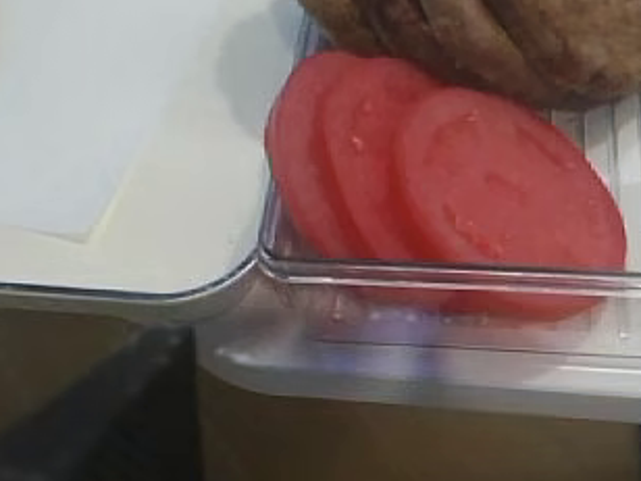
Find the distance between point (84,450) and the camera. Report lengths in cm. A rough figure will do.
about 9cm
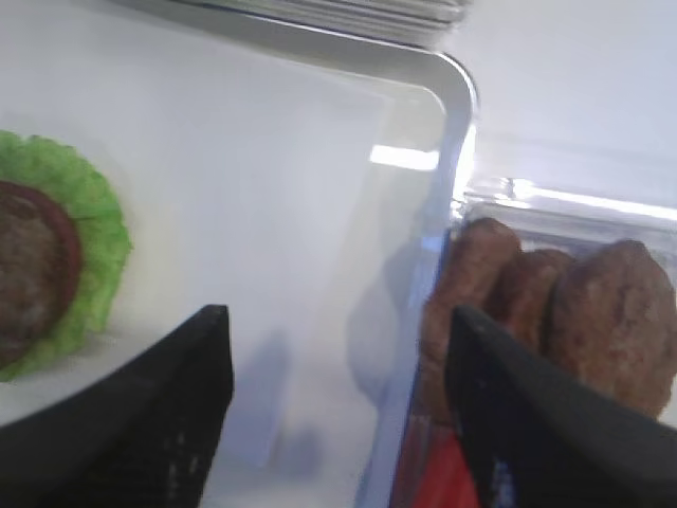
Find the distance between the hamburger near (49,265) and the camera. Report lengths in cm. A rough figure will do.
about 23cm
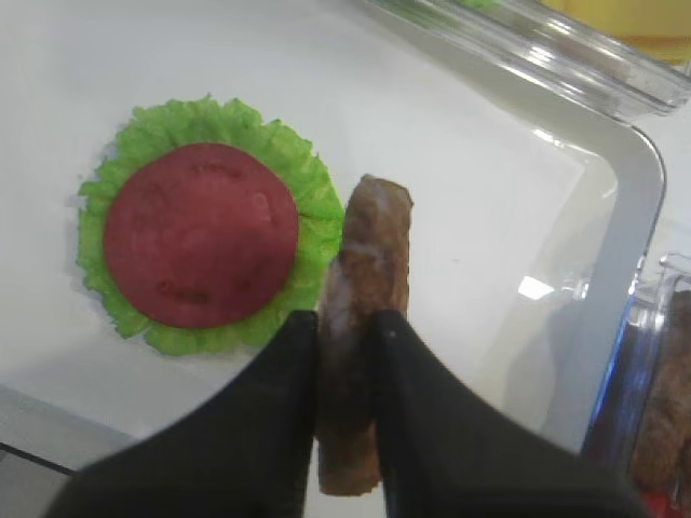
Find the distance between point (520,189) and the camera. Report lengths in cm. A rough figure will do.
about 29cm
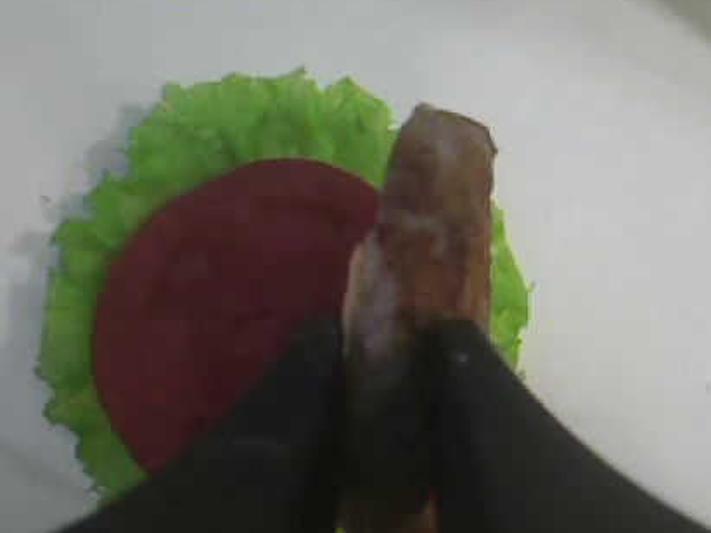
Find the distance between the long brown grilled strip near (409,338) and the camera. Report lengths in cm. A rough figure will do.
about 12cm
